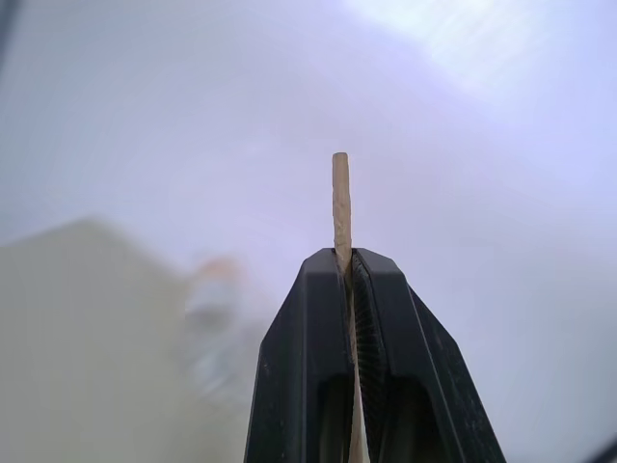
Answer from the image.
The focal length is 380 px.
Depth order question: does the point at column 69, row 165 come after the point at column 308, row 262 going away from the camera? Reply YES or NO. YES
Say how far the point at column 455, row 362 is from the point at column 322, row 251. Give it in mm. 44
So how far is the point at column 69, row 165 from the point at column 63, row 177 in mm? 29
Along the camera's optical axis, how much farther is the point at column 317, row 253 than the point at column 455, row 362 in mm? 32
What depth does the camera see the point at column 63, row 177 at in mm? 780
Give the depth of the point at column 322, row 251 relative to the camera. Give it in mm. 98
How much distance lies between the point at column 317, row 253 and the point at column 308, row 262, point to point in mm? 9
